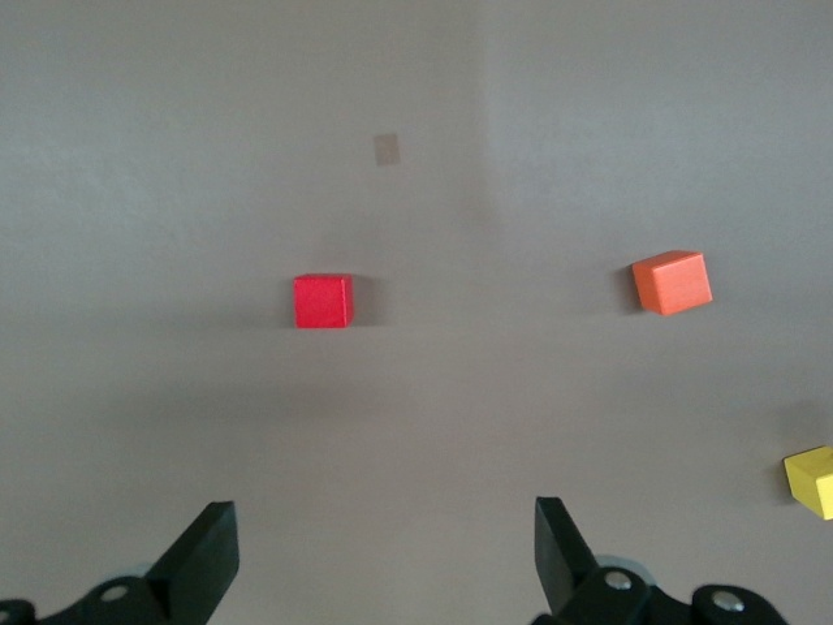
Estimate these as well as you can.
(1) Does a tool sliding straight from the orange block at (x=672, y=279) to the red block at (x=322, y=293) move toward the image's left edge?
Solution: yes
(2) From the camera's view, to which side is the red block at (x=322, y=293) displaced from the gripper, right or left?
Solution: left
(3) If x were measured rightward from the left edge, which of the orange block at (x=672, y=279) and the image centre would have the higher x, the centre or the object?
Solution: the object
